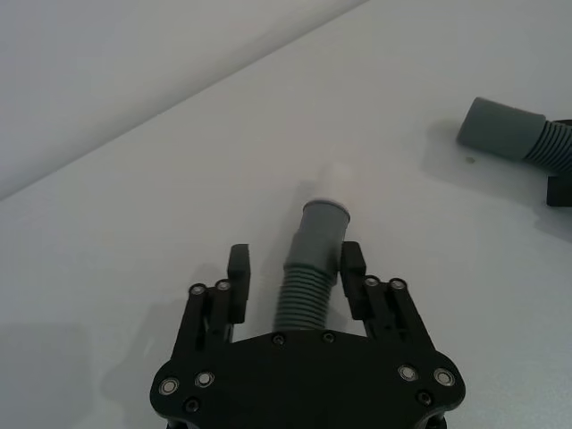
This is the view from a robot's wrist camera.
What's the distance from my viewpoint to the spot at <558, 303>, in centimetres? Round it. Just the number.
17
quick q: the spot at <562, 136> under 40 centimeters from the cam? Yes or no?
Yes.
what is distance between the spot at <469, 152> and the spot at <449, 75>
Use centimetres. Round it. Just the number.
8
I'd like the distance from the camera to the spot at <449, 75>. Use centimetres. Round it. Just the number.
27
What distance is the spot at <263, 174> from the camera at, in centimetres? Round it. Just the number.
22
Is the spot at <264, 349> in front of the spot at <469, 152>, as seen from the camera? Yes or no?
Yes.
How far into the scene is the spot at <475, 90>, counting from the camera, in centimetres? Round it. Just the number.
26
